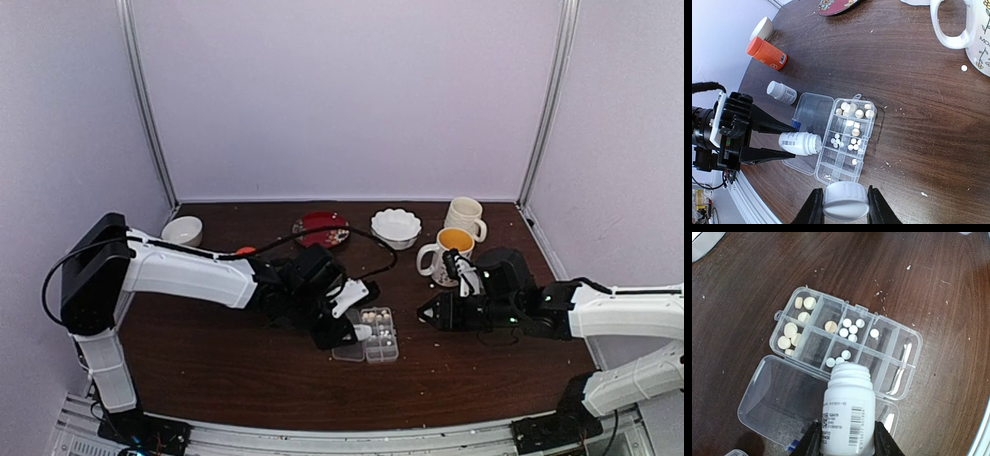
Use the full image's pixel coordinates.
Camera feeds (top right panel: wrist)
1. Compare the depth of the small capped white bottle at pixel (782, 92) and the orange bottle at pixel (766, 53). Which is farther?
orange bottle
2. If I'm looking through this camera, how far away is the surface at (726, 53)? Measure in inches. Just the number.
22
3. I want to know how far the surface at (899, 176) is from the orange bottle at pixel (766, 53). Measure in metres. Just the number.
0.38
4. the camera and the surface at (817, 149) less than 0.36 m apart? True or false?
True
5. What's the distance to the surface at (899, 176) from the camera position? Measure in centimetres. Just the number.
17
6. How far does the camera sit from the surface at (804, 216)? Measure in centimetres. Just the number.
6
